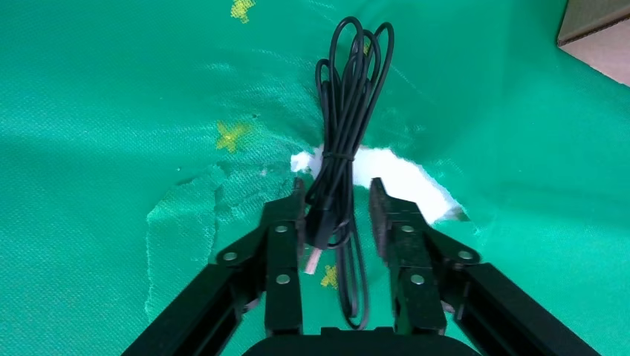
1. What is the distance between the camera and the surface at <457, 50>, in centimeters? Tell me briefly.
The depth of the surface at <457, 50> is 18.8 centimetres.
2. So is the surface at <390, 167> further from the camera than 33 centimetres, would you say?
no
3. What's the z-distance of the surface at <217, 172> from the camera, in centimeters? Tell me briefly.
Relative to the camera, the surface at <217, 172> sits at a depth of 17.0 centimetres.
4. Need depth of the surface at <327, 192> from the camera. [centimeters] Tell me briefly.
The distance from the camera to the surface at <327, 192> is 14.5 centimetres.
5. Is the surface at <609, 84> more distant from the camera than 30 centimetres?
no
